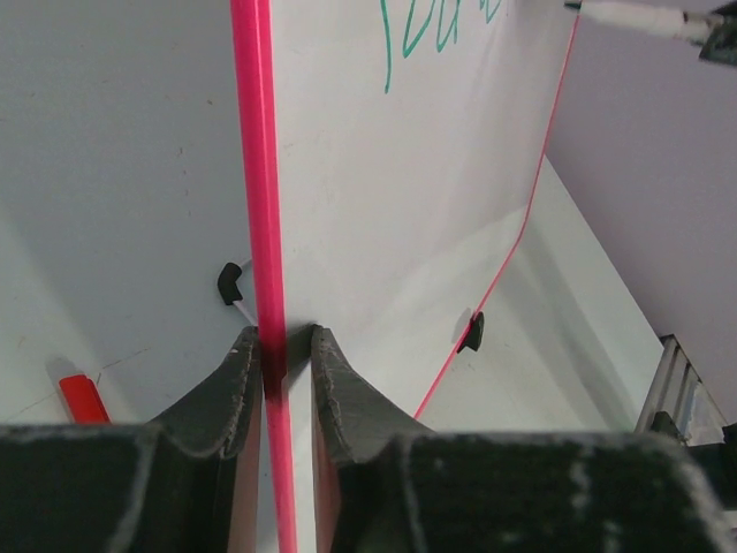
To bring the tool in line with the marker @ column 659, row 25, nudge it right.
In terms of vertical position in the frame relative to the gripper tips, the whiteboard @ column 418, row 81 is further up.
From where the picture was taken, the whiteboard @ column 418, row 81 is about 15.8 cm away.
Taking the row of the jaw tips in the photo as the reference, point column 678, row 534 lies below it.
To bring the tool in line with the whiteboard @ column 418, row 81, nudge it right.
